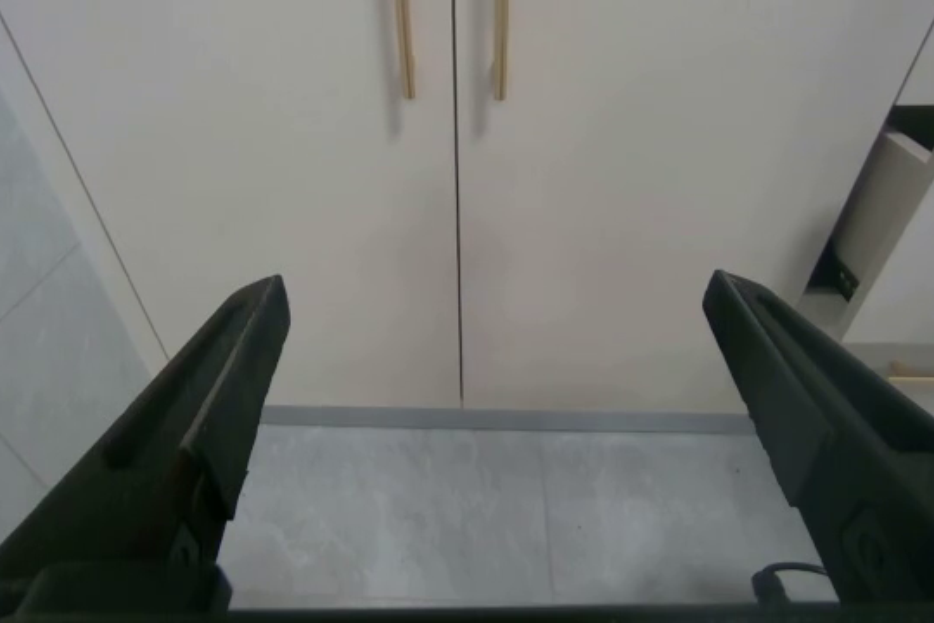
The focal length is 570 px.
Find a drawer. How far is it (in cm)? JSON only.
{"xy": [922, 236], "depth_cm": 52.4}
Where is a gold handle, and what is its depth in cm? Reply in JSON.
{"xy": [409, 49], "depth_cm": 47.8}
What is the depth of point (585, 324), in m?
0.71
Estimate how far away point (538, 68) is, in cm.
51.0
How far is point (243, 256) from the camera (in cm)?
65.2
